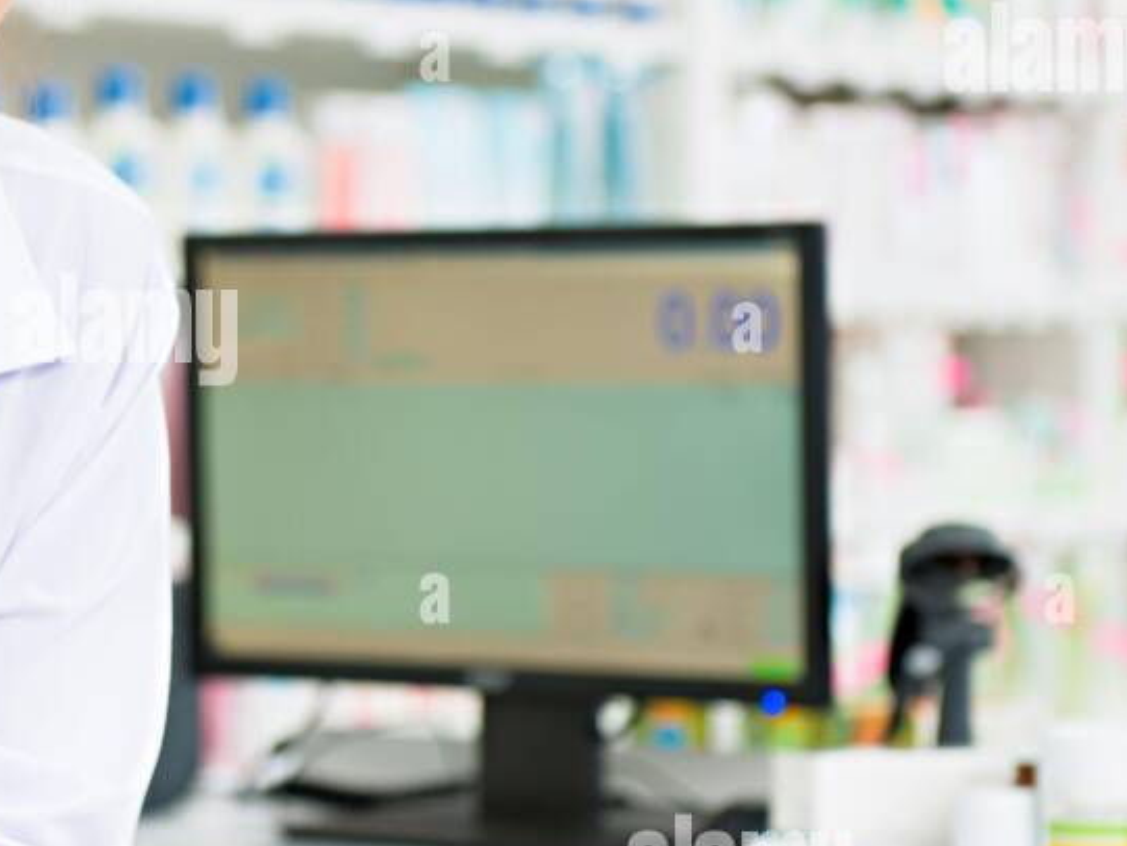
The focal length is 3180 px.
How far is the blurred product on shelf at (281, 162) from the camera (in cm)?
362.5
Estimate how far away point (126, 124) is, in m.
3.506
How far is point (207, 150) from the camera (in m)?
3.561
